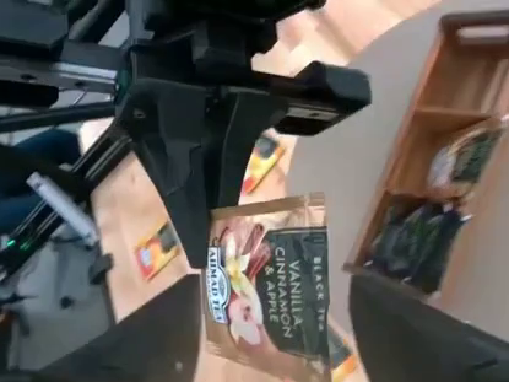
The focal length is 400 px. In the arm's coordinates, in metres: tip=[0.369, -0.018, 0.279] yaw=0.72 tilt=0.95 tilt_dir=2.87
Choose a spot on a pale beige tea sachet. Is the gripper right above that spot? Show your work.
Pale beige tea sachet: at (264, 295)
Where the gripper would land: (314, 303)
Offset right in the picture: about -0.023 m
Offset up in the picture: about 0.007 m
Picture right, in the arm's axes = (cos(yaw), sin(yaw)) = (cos(0.72), sin(0.72)) = (0.752, 0.659)
Picture up, in the arm's axes = (-sin(yaw), cos(yaw)) = (-0.659, 0.752)
Move = offset right * picture right + offset up * picture up = -0.023 * (0.752, 0.659) + 0.007 * (-0.659, 0.752) = (-0.022, -0.010) m
Goal = tip + move = (0.369, -0.018) + (-0.022, -0.010) = (0.347, -0.028) m
Distance to move = sqrt((-0.022)^2 + (-0.010)^2) = 0.024 m
Lined up (within 0.02 m)? 0.024 >= 0.02, so no
